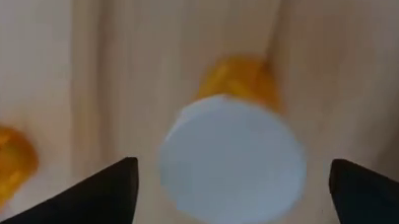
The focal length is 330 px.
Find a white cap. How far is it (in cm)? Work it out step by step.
Location: (233, 176)
Edges: (169, 132), (298, 197)
Apparent size = √((298 − 169)² + (197 − 132)²) = 144 px
True size ≈ 4.3 cm
Distance from the camera = focal length × true size / apparent size = 330 × 4.3 / 144 = 9.9 cm
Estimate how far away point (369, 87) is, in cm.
15.1
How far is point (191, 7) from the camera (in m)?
0.146
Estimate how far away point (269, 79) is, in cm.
15.2
